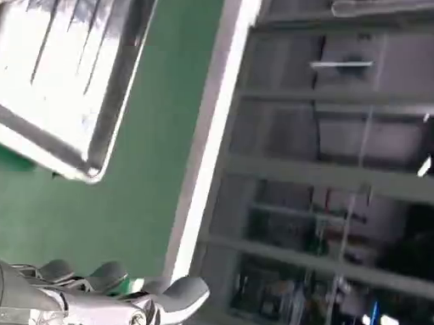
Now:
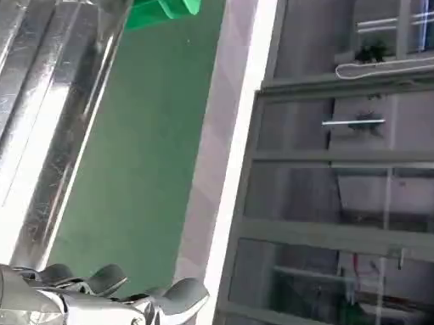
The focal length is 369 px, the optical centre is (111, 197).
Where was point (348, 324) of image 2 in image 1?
[315, 254]
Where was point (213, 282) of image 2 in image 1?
[197, 212]
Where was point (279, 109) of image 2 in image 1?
[271, 46]
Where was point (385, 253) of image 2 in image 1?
[356, 189]
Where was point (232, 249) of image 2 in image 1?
[215, 184]
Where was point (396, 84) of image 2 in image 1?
[389, 24]
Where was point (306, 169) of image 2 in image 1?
[292, 108]
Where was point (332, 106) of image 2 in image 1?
[322, 45]
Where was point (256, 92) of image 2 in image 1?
[249, 28]
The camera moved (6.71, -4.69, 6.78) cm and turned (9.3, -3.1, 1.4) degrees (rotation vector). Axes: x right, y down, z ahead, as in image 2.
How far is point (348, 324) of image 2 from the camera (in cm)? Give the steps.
Match in image 1: (315, 254)
Lens distortion: small
With the camera's turn undone = (315, 254) rotated by (-9.3, 3.1, -1.4) degrees = (353, 315)
Shift in y = 315 − 324 = -9 px, too small to triangulate
Depth by eye ≈ 229.3 cm
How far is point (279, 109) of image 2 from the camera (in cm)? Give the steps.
Match in image 1: (271, 46)
Lens distortion: small
With the camera's turn undone = (271, 46) rotated by (-9.3, 3.1, -1.4) degrees = (283, 105)
Shift in x = 283 − 279 = 4 px, too small to triangulate
Depth by eye ≈ 281.4 cm
